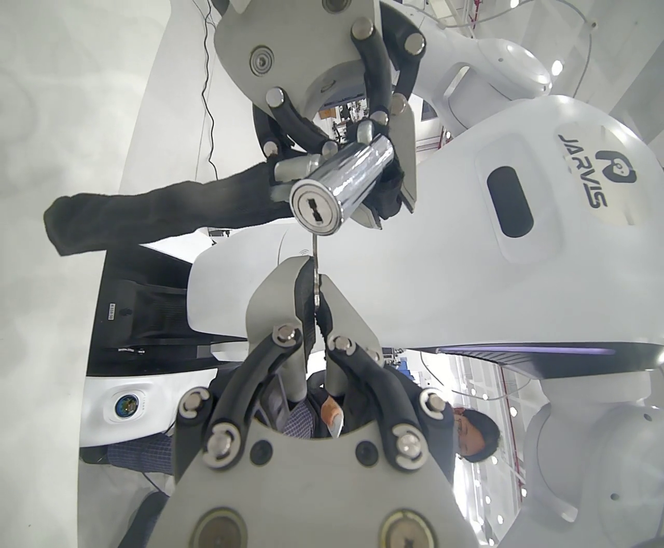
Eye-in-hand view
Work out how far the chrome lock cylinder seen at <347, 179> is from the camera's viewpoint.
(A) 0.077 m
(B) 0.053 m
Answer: A
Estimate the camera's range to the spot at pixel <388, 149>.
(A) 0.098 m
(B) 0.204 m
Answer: A
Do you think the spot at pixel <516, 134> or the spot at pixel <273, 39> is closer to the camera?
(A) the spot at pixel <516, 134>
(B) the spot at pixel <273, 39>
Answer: B
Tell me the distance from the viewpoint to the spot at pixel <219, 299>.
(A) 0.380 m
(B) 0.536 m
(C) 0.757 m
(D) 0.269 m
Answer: A
